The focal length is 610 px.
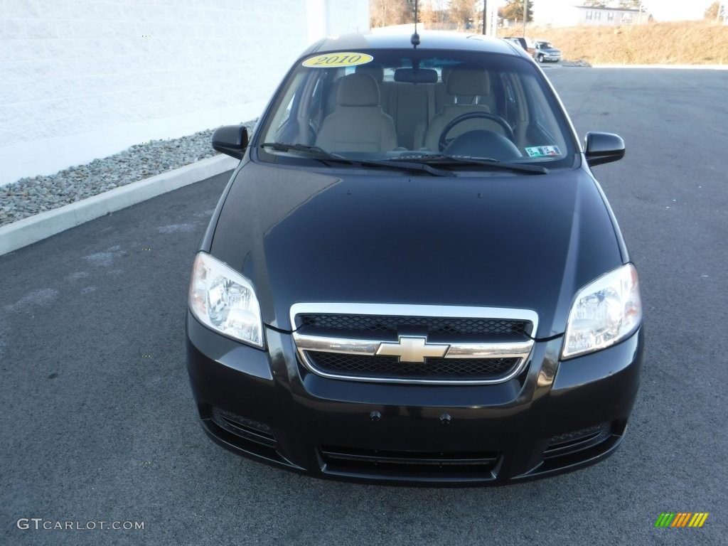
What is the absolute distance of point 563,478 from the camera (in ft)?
7.97

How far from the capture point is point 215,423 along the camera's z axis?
2.23m

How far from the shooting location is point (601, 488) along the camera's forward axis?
2.38 metres

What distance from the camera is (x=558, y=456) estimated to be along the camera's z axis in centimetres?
208

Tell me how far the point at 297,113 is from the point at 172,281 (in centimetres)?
158

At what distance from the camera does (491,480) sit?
2018 millimetres

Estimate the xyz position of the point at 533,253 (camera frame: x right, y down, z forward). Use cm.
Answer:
(63, -7, 223)

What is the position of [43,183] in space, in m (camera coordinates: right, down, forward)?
(-3.43, -0.96, 6.47)

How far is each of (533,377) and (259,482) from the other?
119 cm

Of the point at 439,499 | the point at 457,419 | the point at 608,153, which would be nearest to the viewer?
the point at 457,419

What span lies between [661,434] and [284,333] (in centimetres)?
179

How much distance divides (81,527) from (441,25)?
77.2 meters

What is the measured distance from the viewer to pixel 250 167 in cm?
298

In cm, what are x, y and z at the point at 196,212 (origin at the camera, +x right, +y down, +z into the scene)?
(-165, -59, 596)

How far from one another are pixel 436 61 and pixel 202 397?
2325mm

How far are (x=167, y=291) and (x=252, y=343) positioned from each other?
231cm

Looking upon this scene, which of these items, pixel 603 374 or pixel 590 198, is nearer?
pixel 603 374

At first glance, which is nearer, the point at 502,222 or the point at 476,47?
the point at 502,222

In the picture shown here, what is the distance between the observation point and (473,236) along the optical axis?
7.64 ft

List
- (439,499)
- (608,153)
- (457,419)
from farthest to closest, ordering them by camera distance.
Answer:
(608,153), (439,499), (457,419)

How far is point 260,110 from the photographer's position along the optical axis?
11922mm

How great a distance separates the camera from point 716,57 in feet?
148

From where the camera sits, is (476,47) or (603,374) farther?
(476,47)
